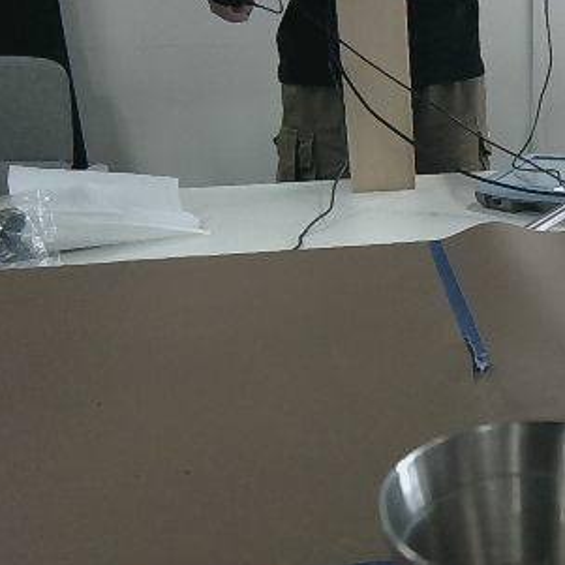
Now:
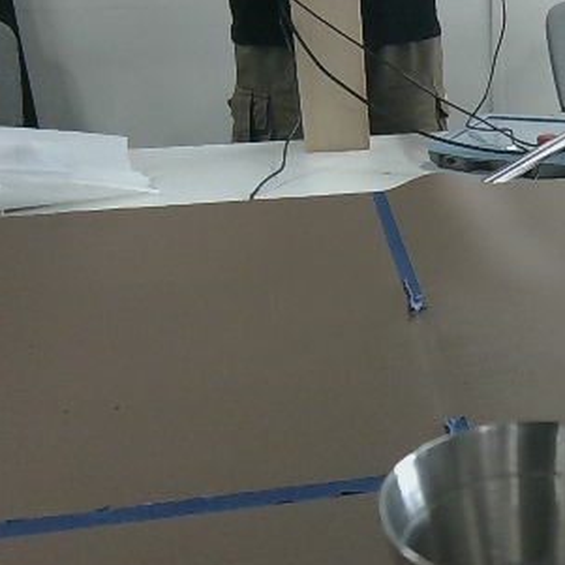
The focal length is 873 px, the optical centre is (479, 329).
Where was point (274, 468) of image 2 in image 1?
[349, 541]
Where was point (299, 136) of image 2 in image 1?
[346, 175]
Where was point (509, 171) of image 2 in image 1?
[558, 214]
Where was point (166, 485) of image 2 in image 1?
[240, 558]
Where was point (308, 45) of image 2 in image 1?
[356, 87]
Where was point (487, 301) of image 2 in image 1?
[552, 360]
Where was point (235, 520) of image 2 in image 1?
out of view
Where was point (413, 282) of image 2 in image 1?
[476, 339]
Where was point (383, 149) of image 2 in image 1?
[429, 189]
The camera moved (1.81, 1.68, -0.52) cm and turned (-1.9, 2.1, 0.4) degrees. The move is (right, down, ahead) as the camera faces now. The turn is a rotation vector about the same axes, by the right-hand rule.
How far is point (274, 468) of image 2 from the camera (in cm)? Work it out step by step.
Same point in image 1: (349, 541)
Lens distortion: small
Corrected for the turn = (349, 541) rotated by (1.9, -2.1, -0.4) degrees = (319, 513)
Parallax in x = 319 - 274 = 45 px
Pixels from centre = 319 - 479 = -160 px
Depth = (focal length * move right - pixels from centre * move ahead) / parallax = (873 * 1.81 - (-160) * (-0.52)) / 45 = (1580.13 - 83.2) / 45 = 1496.93 / 45 = 33.3 cm
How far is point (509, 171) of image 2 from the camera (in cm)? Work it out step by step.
Same point in image 1: (558, 214)
Lens distortion: small
Corrected for the turn = (558, 214) rotated by (1.9, -2.1, -0.4) degrees = (525, 184)
Parallax in x = 525 - 509 = 16 px
Pixels from centre = 525 - 479 = 46 px
Depth = (focal length * move right - pixels from centre * move ahead) / parallax = (873 * 1.81 - 46 * (-0.52)) / 16 = (1580.13 - (-23.92)) / 16 = 1604.05 / 16 = 100.3 cm
